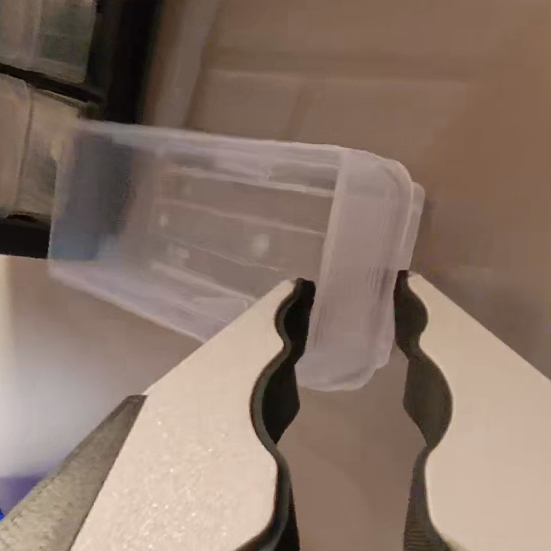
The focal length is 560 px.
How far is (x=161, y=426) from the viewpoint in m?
0.089

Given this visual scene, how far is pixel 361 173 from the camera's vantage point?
0.134 metres

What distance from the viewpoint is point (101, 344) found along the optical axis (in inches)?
11.62

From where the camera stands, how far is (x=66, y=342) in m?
0.325

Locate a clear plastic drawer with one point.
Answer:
(200, 230)

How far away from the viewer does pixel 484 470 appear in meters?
0.074

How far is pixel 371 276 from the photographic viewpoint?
138 mm

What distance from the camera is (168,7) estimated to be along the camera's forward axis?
266mm

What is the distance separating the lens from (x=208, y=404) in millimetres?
93
